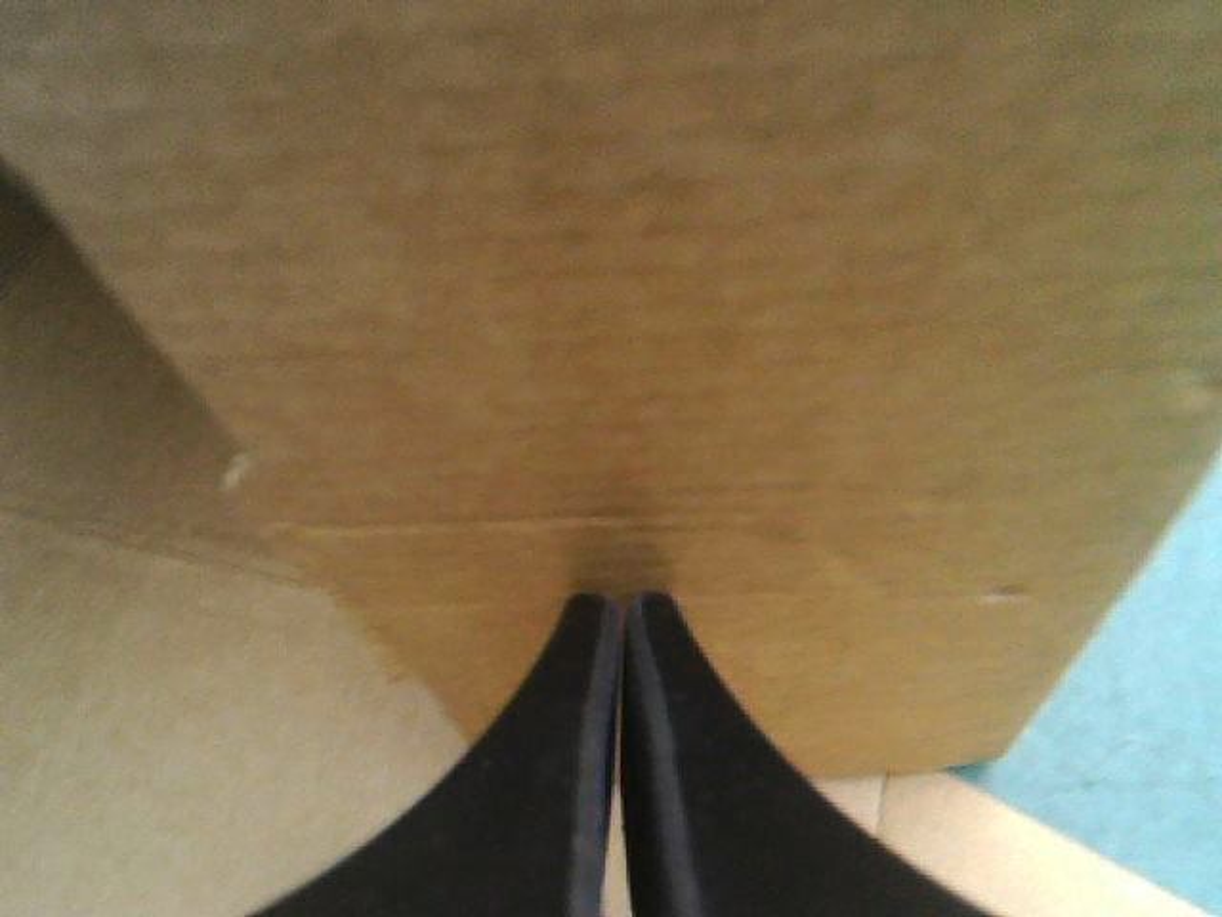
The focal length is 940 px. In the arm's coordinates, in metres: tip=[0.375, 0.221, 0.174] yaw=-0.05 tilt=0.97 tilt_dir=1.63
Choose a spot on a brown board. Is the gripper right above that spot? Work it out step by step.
Brown board: pixel (631, 287)
Spot straight below the gripper: (678, 815)
Gap right in the image ≈ 0.008 m (measured parallel to the ground, though from here the point appears left of the landing spot)
Gap up in the image ≈ 0.014 m
Image right, in the arm's axes = (cos(yaw), sin(yaw)) = (cos(-0.05), sin(-0.05)) = (0.999, -0.050)
Image up, in the arm's axes = (-sin(yaw), cos(yaw)) = (0.050, 0.999)
Move = gap right * image right + gap up * image up = 0.008 * (0.999, -0.050) + 0.014 * (0.050, 0.999) = (0.009, 0.014) m
New position = tip + move = (0.375, 0.221) + (0.009, 0.014) = (0.384, 0.235) m
Length of the move = sqrt(0.009^2 + 0.014^2) = 0.017 m
Lined up (within 0.02 m)? 0.017 < 0.02, so yes
